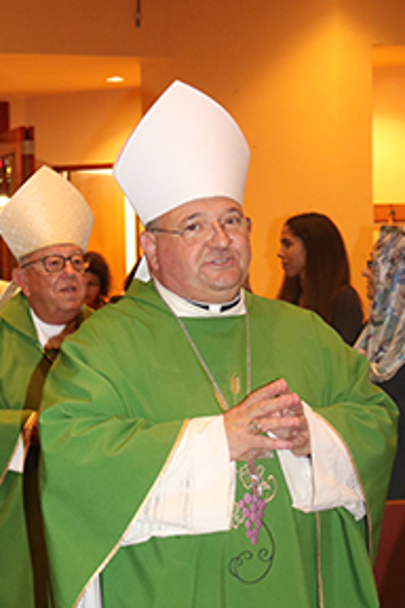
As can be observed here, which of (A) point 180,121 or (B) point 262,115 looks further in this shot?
(B) point 262,115

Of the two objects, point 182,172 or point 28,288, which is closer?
point 182,172

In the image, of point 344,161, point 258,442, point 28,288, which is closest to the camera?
point 258,442

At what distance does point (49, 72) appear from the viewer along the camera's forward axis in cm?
924

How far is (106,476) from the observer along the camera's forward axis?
90.4 inches

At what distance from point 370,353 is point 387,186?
5168mm

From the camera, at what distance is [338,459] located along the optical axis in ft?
7.94

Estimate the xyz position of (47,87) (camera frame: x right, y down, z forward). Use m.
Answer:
(-1.16, -1.60, 9.93)

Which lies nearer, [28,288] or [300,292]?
[28,288]

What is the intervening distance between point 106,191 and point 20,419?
6483mm

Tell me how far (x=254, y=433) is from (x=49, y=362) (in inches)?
64.6

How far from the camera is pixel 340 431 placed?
245 cm

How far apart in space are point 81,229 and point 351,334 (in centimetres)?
174

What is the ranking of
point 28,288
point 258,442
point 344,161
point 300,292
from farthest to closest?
point 344,161 → point 300,292 → point 28,288 → point 258,442

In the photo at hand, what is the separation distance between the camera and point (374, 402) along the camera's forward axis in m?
2.65

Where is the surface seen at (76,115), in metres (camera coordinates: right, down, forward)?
(-0.96, -1.43, 10.17)

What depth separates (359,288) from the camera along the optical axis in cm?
847

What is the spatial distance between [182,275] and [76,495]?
19.1 inches

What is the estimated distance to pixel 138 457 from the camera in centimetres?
229

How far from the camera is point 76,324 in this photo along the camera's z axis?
402 centimetres

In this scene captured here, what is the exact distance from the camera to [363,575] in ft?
8.27

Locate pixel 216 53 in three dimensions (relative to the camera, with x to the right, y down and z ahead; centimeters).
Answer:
(8, -157, 849)

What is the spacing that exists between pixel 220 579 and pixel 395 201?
7375 millimetres
